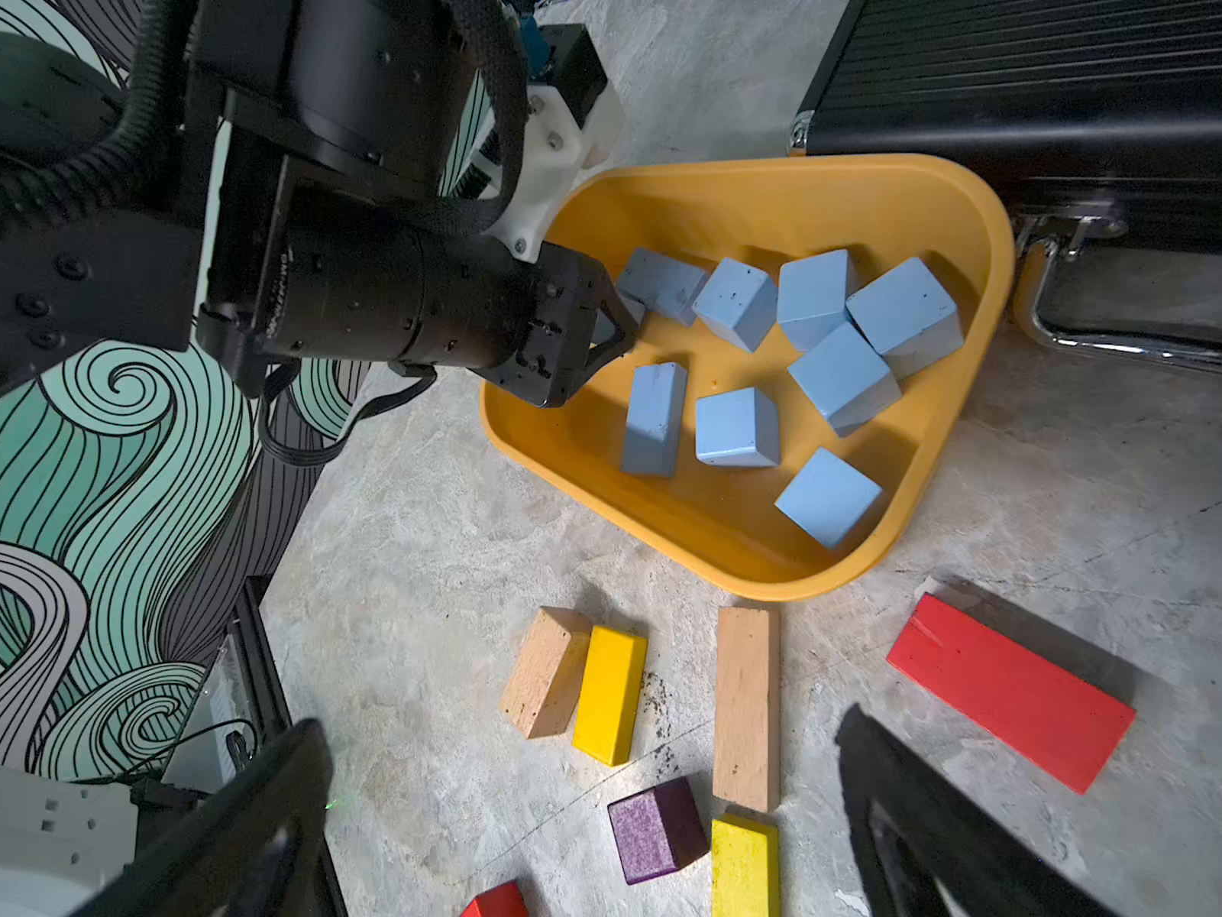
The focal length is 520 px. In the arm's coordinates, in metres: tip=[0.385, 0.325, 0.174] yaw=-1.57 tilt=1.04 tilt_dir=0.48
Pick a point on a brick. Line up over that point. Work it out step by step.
Brick: pixel (540, 695)
Spot straight below the gripper: (820, 718)
Gap right in the image ≈ -0.133 m
Gap up in the image ≈ 0.007 m
Image right, in the arm's axes = (cos(yaw), sin(yaw)) = (cos(-1.57), sin(-1.57)) = (0.001, -1.000)
Image up, in the arm's axes = (-sin(yaw), cos(yaw)) = (1.000, 0.001)
Move = gap right * image right + gap up * image up = -0.133 * (0.001, -1.000) + 0.007 * (1.000, 0.001) = (0.007, 0.133) m
Goal = tip + move = (0.385, 0.325) + (0.007, 0.133) = (0.392, 0.458) m
Length of the move = sqrt(0.007^2 + 0.133^2) = 0.133 m
Lined up already (within 0.02 m)? 0.133 >= 0.02, so no
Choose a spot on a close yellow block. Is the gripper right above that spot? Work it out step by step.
Close yellow block: pixel (616, 651)
Spot straight below the gripper: (820, 718)
Gap right in the image ≈ -0.091 m
Gap up in the image ≈ 0.027 m
Image right, in the arm's axes = (cos(yaw), sin(yaw)) = (cos(-1.57), sin(-1.57)) = (0.001, -1.000)
Image up, in the arm's axes = (-sin(yaw), cos(yaw)) = (1.000, 0.001)
Move = gap right * image right + gap up * image up = -0.091 * (0.001, -1.000) + 0.027 * (1.000, 0.001) = (0.027, 0.091) m
Goal = tip + move = (0.385, 0.325) + (0.027, 0.091) = (0.412, 0.416) m
Length of the move = sqrt(0.027^2 + 0.091^2) = 0.095 m
Lined up (within 0.02 m)? 0.095 >= 0.02, so no
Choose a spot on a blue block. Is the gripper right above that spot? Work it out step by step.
Blue block: pixel (830, 494)
Spot straight below the gripper: (820, 718)
Gap right in the image ≈ 0.026 m
Gap up in the image ≈ 0.078 m
Image right, in the arm's axes = (cos(yaw), sin(yaw)) = (cos(-1.57), sin(-1.57)) = (0.001, -1.000)
Image up, in the arm's axes = (-sin(yaw), cos(yaw)) = (1.000, 0.001)
Move = gap right * image right + gap up * image up = 0.026 * (0.001, -1.000) + 0.078 * (1.000, 0.001) = (0.078, -0.026) m
Goal = tip + move = (0.385, 0.325) + (0.078, -0.026) = (0.463, 0.299) m
Length of the move = sqrt(0.078^2 + (-0.026)^2) = 0.082 m
Lined up (within 0.02 m)? 0.082 >= 0.02, so no
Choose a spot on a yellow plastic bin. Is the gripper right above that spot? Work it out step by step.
Yellow plastic bin: pixel (769, 212)
Spot straight below the gripper: (820, 718)
Gap right in the image ≈ 0.025 m (as if seen from straight overhead; perspective puts the point's pixel left of the landing spot)
Gap up in the image ≈ 0.211 m
Image right, in the arm's axes = (cos(yaw), sin(yaw)) = (cos(-1.57), sin(-1.57)) = (0.001, -1.000)
Image up, in the arm's axes = (-sin(yaw), cos(yaw)) = (1.000, 0.001)
Move = gap right * image right + gap up * image up = 0.025 * (0.001, -1.000) + 0.211 * (1.000, 0.001) = (0.211, -0.025) m
Goal = tip + move = (0.385, 0.325) + (0.211, -0.025) = (0.596, 0.300) m
Length of the move = sqrt(0.211^2 + (-0.025)^2) = 0.212 m
Lined up (within 0.02 m)? 0.212 >= 0.02, so no
